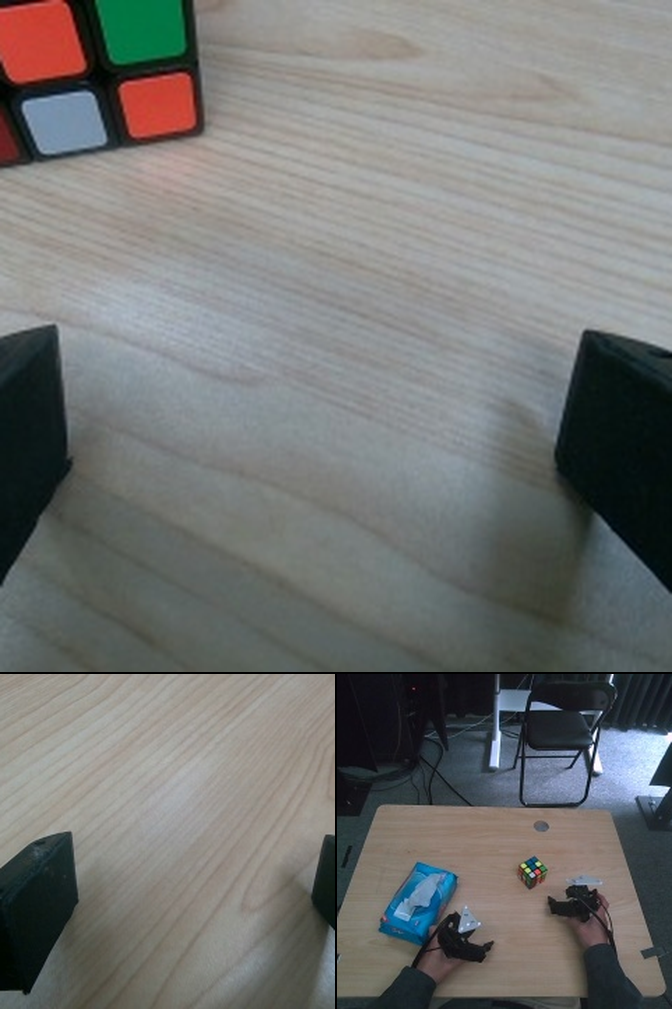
[request] What's the distance from my viewpoint to the point at (x=23, y=611)?
[A] 8.4 centimetres
[B] 1.1 centimetres
[C] 2.1 centimetres
[D] 4.2 centimetres
[reply] [A]
[request] What's the distance from my viewpoint to the cube near (x=37, y=74)?
[A] 4.8 centimetres
[B] 10.4 centimetres
[reply] [B]
[request] What's the distance from my viewpoint to the point at (x=146, y=287)?
[A] 7.7 centimetres
[B] 11.1 centimetres
[reply] [B]
[request] What's the distance from my viewpoint to the point at (x=228, y=329)?
[A] 23.6 centimetres
[B] 10.9 centimetres
[reply] [B]
